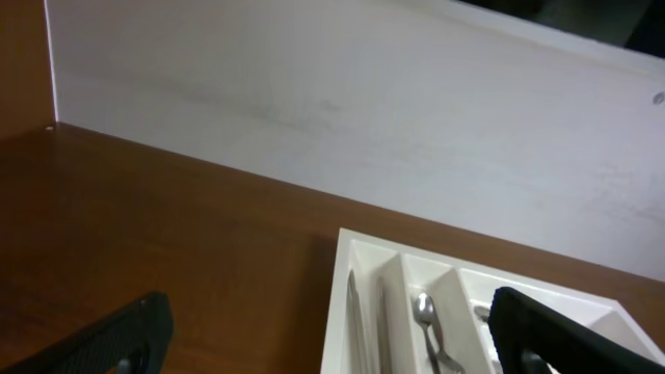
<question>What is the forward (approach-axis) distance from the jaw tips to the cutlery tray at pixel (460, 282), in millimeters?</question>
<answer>285 millimeters</answer>
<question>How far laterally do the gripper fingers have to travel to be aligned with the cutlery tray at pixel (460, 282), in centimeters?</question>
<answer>right 17.3 centimeters</answer>
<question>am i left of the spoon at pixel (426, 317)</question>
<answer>yep</answer>
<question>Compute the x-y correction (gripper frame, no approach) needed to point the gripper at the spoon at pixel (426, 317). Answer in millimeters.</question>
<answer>right 120 millimeters, down 270 millimeters</answer>
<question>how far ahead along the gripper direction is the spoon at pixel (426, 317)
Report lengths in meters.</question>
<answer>0.246 meters</answer>
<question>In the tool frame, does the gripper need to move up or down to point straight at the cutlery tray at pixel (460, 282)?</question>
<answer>down</answer>
